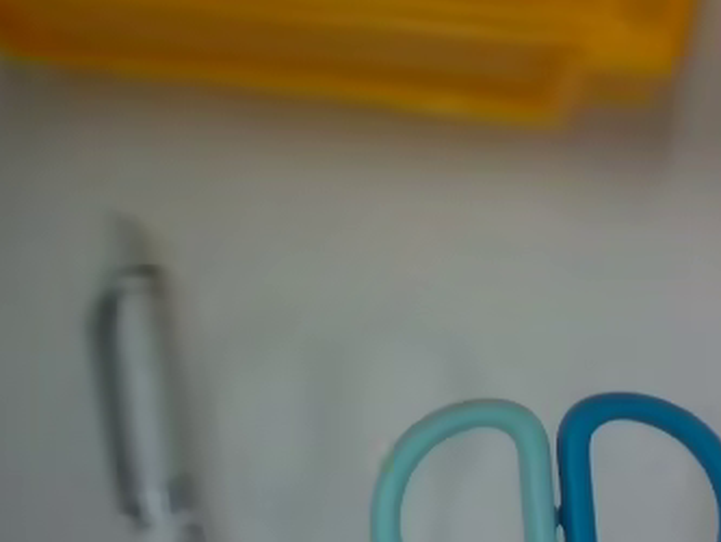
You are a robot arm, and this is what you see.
Compute the norm of the vector from the pen at <159, 473> to the point at <100, 76>. In cm, please. Digits only.
8.5
Measure the straight-line distance from the point at <397, 428> to the point at <206, 291>. In cm, please. Digits only.
4.8
So how far away from us is the pen at <159, 473> in this picture? In cm, please. Digits only.
26.0
